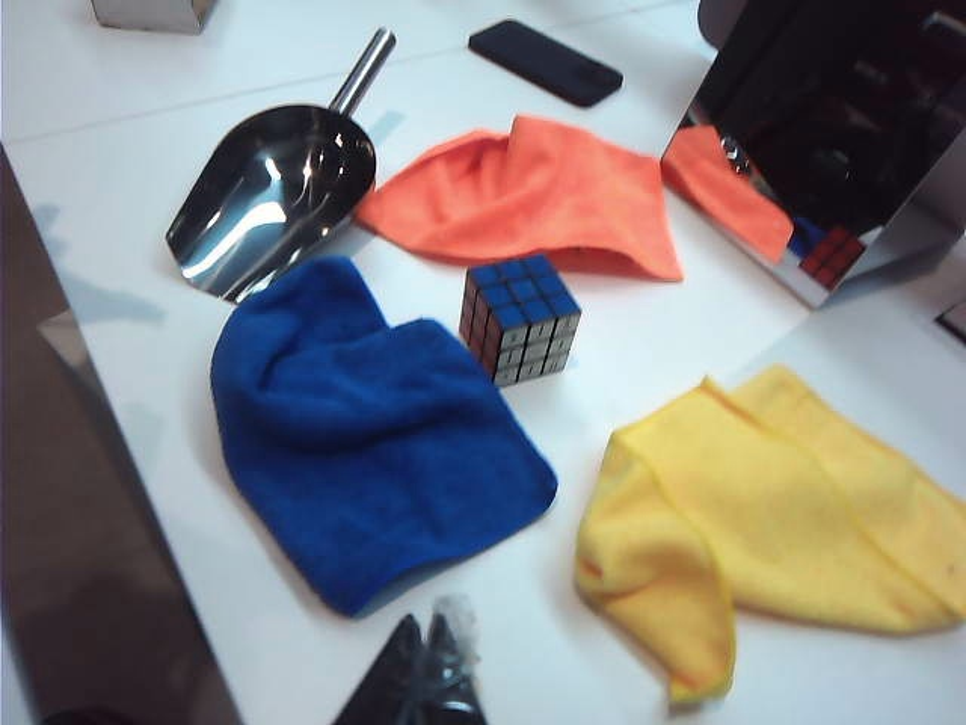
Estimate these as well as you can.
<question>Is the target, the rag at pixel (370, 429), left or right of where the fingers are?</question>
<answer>left</answer>
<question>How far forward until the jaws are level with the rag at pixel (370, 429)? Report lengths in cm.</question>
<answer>roughly 24.8 centimetres</answer>
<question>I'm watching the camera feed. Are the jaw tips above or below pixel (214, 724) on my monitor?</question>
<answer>above</answer>
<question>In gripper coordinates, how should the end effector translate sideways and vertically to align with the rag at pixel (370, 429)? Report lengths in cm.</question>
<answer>6.5 centimetres to the left and 15.6 centimetres down</answer>
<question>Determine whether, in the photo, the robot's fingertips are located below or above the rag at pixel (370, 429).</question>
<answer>below</answer>
